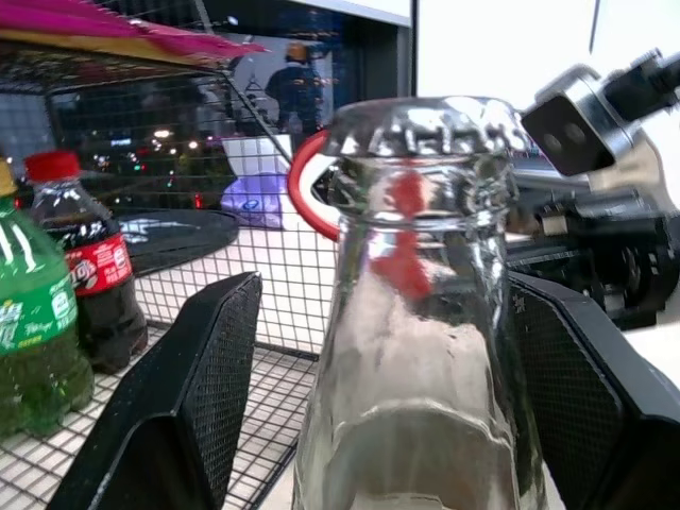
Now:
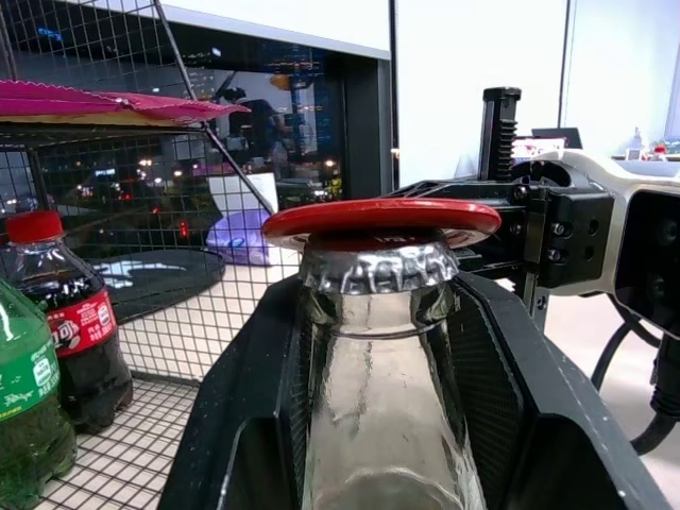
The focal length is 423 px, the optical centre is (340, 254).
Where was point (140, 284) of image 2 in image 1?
[156, 240]
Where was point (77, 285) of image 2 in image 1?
[93, 227]
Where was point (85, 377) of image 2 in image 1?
[102, 317]
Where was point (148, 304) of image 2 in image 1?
[163, 259]
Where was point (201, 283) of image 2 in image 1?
[216, 241]
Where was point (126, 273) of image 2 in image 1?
[143, 230]
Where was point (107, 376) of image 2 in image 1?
[123, 318]
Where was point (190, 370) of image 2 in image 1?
hidden
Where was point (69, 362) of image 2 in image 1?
[86, 302]
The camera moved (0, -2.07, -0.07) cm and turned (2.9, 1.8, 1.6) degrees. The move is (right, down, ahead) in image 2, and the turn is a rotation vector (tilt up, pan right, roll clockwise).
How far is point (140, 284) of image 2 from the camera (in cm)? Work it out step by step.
Match in image 1: (156, 240)
Lens distortion: small
With the camera's turn undone = (156, 240) rotated by (-2.9, -1.8, -1.6) degrees = (140, 267)
Parallax in y = 267 - 284 = -17 px
Pixels from centre = 267 - 254 = 13 px
Depth = (focal length * move down - pixels from centre * move ahead) / parallax = (423 * (-2.07) - 13 * (-0.07)) / (-17) = (-875.61 - (-0.91)) / (-17) = -874.7 / (-17) = 51.5 cm
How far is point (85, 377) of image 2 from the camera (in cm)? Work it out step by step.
Match in image 1: (102, 317)
Lens distortion: small
With the camera's turn undone = (102, 317) rotated by (-2.9, -1.8, -1.6) degrees = (84, 347)
Parallax in y = 347 - 377 = -30 px
Pixels from centre = 347 - 254 = 93 px
Depth = (focal length * move down - pixels from centre * move ahead) / parallax = (423 * (-2.07) - 93 * (-0.07)) / (-30) = (-875.61 - (-6.51)) / (-30) = -869.1 / (-30) = 29.0 cm
